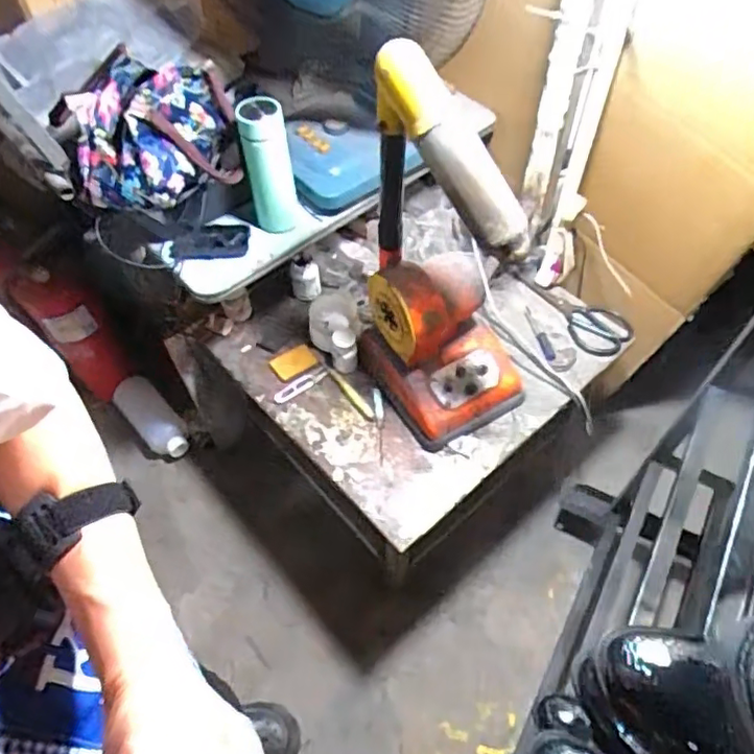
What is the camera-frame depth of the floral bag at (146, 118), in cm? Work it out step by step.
Opposite edges: (49, 128), (235, 128)
True size across the view ≈ 26.5 cm
Apparent size = 235 − 49 = 186 px
Focal length ≈ 620 px
Depth = focal length × true size / apparent size = 620 × 26.5 / 186 = 88.3 cm
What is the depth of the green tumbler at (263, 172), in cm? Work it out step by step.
Opposite edges: (256, 95), (283, 232)
True size across the view ≈ 20.7 cm
Apparent size = √((283 − 256)² + (232 − 95)²) = 140 px
Depth = focal length × true size / apparent size = 620 × 20.7 / 140 = 91.7 cm
